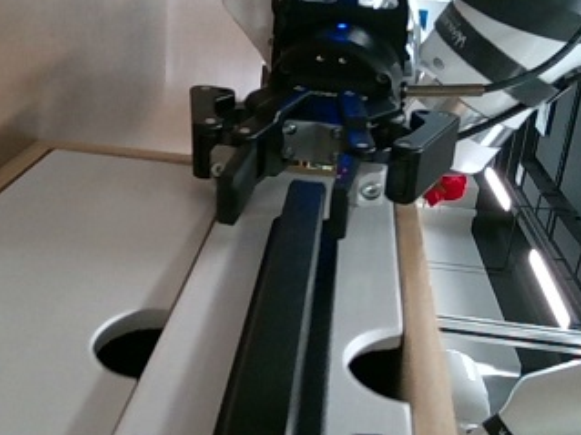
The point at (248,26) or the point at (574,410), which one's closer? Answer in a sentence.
In the depth comparison of the point at (574,410) and the point at (248,26), the closer one is the point at (248,26).
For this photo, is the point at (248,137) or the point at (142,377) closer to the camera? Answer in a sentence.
Measured from the camera, the closer of the point at (248,137) and the point at (142,377) is the point at (142,377).
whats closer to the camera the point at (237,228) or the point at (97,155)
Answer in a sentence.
Of the point at (237,228) and the point at (97,155), the one in front from the camera's view is the point at (237,228).
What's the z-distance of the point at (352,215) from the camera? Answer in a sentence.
The camera sees the point at (352,215) at a depth of 12 inches.
